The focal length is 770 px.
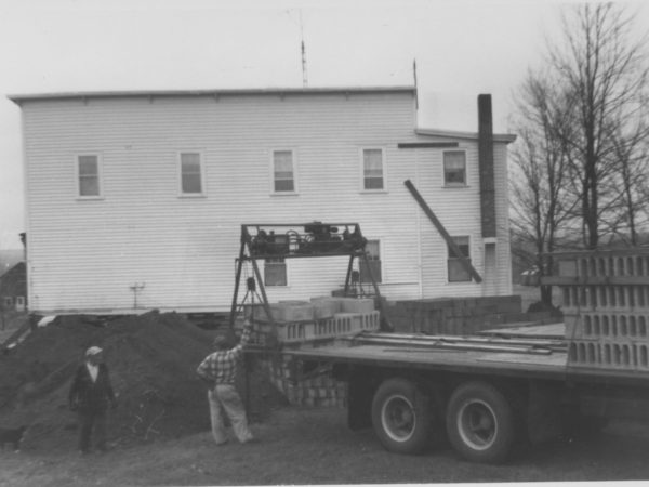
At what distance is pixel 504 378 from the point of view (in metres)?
8.55

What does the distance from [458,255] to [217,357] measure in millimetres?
14857

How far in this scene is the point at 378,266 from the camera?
78.8 ft

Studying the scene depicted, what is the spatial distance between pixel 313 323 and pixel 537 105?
1543 centimetres

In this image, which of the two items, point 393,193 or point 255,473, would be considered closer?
point 255,473

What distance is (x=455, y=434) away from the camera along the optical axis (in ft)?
29.0

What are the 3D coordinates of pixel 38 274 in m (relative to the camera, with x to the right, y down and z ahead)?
(-8.89, 0.96, 23.86)

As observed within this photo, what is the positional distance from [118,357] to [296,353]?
4125mm

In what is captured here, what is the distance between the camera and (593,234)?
852 inches

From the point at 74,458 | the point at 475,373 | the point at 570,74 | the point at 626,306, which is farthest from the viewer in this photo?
the point at 570,74

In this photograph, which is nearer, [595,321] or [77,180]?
[595,321]

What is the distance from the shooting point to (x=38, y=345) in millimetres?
15609

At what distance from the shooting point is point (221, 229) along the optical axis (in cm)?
2400

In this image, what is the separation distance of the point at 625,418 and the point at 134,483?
18.5 ft

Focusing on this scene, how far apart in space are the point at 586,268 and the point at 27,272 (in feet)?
65.8

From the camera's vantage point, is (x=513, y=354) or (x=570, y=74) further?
(x=570, y=74)

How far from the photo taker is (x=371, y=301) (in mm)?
12328

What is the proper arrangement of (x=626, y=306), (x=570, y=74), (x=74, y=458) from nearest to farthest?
(x=626, y=306)
(x=74, y=458)
(x=570, y=74)

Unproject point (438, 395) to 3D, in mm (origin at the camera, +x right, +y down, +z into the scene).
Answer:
(1371, 1825, 9227)

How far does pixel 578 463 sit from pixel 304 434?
4006 mm

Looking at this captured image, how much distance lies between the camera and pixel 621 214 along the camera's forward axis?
70.6 feet

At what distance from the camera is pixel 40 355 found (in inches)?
593

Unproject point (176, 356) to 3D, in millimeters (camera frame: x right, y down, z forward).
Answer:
(-2619, 2005, 13625)
